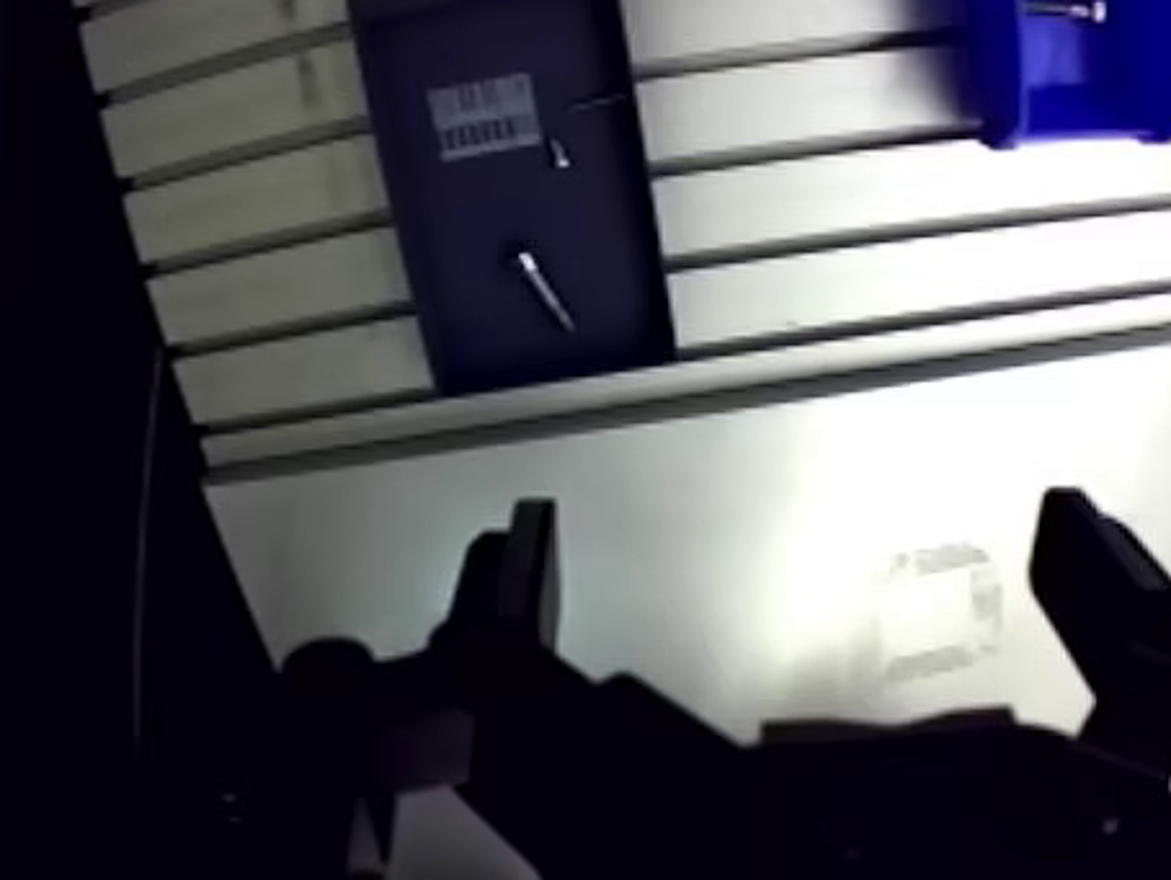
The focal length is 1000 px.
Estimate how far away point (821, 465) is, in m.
0.538
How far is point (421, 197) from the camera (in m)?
0.484
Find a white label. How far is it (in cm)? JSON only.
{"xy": [483, 114], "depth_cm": 46.7}
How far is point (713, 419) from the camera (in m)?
0.527
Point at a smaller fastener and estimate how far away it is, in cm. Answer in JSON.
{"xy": [560, 150], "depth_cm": 47.2}
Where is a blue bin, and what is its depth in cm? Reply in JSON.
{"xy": [1012, 70], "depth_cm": 40.0}
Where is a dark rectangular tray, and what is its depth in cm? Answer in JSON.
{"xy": [434, 272], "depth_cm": 50.0}
